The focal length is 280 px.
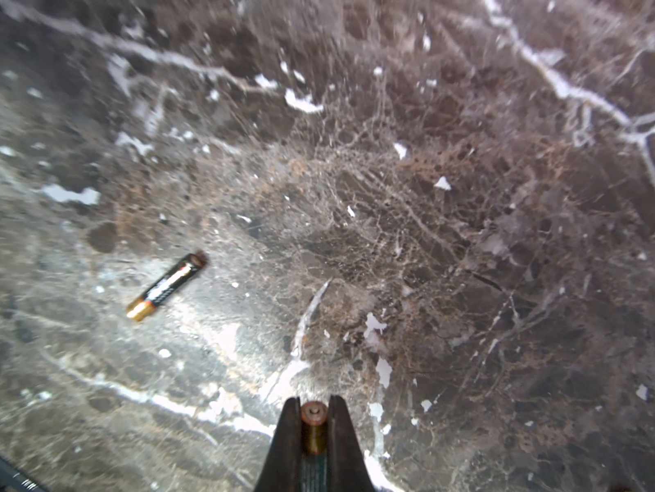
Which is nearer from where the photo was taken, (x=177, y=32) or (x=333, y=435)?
(x=333, y=435)

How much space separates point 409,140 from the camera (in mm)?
152

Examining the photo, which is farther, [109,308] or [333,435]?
[109,308]

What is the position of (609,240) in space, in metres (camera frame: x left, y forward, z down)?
(-0.149, 0.156, -0.002)

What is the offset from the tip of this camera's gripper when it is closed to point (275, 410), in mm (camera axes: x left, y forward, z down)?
(22, 55, 31)

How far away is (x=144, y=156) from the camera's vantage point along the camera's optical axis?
14.6cm

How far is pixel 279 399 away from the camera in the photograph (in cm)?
14.8

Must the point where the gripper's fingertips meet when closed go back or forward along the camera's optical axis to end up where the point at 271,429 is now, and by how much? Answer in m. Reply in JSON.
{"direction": "forward", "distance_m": 0.055}

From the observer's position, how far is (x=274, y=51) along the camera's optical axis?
5.88 inches

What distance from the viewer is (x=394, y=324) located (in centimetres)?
15.1

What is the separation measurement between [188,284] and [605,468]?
0.804ft

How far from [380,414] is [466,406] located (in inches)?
1.85

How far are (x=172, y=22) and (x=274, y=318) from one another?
15.9 cm

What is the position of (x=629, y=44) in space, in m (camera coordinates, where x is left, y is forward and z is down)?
(-0.156, 0.157, -0.098)

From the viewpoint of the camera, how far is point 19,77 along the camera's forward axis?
143 mm

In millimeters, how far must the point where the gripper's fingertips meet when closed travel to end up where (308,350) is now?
56

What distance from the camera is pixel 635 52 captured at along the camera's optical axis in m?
0.16

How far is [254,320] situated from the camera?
0.484 feet

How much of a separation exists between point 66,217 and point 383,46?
193 millimetres

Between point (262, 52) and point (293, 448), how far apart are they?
0.17 metres

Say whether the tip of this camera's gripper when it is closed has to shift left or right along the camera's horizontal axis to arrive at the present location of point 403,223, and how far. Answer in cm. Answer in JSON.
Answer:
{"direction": "right", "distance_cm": 4.7}

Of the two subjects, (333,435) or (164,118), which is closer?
(333,435)

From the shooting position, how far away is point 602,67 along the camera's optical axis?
15.7cm

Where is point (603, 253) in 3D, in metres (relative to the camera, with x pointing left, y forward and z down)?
(-0.146, 0.156, 0.004)

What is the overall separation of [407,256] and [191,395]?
0.14m
